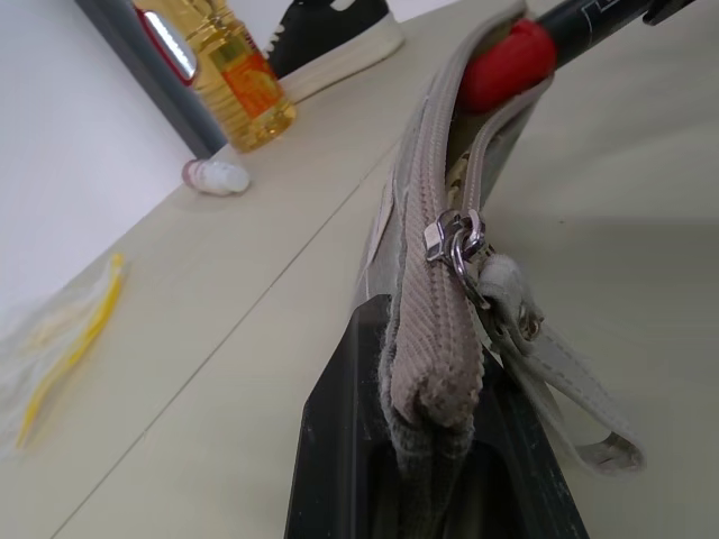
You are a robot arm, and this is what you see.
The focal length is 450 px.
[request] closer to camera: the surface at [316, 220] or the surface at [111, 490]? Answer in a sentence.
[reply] The surface at [111, 490] sits closer.
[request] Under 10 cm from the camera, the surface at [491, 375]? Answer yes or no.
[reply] yes
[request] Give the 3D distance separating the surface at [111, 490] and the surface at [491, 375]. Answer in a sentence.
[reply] That's roughly 23.2 cm.
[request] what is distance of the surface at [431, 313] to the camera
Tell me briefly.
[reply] Roughly 6.4 cm from the viewpoint.
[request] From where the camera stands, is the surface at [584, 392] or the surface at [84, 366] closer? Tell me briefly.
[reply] The surface at [584, 392], by the look of it.
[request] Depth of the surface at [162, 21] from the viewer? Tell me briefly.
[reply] 48.5 cm or so.
